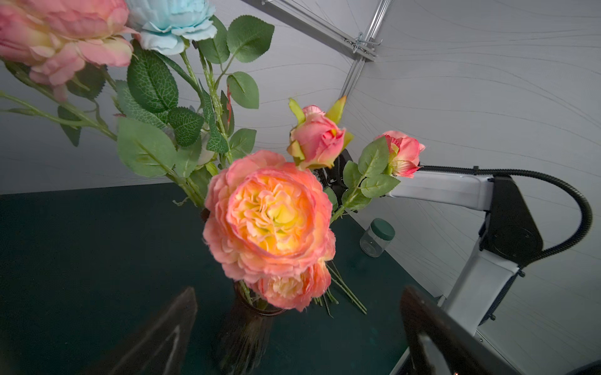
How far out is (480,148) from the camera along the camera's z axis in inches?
24.21

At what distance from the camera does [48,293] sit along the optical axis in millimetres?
372

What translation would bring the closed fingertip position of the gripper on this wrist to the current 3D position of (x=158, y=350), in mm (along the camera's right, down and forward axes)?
(-47, 3, -24)

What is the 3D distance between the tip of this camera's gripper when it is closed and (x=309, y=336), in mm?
460

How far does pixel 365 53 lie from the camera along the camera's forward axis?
2.686 ft

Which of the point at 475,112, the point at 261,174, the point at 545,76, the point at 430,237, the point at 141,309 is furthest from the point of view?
the point at 430,237

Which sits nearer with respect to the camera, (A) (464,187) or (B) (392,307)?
(A) (464,187)

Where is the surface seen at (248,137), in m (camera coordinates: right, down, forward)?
(-0.054, -0.046, 0.232)

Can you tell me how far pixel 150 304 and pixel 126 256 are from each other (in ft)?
0.417

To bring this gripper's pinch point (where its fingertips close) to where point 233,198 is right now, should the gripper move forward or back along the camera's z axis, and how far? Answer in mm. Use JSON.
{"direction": "forward", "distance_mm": 37}

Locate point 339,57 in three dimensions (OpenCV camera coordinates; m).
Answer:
(0.165, -0.460, 0.824)

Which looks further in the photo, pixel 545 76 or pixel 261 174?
pixel 545 76

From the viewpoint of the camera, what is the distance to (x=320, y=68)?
0.797 metres

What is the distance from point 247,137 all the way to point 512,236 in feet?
1.396

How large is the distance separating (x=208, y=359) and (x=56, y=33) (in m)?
0.458

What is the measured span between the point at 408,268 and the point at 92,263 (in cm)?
94.2

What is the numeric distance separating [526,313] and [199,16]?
93.6cm

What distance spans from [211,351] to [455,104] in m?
0.875

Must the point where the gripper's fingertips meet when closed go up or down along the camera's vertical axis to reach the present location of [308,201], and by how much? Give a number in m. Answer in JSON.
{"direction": "up", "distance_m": 0.038}

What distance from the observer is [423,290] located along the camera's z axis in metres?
0.715

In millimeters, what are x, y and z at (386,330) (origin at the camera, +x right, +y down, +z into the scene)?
(230, 359, 543)

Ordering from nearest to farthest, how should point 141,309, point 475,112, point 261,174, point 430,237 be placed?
point 261,174 < point 141,309 < point 475,112 < point 430,237

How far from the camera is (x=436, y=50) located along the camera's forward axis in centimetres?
68.4

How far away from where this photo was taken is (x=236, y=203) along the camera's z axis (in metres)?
0.132

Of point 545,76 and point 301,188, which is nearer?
point 301,188

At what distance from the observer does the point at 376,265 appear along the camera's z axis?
71.8 cm

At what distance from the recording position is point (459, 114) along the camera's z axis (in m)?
0.648
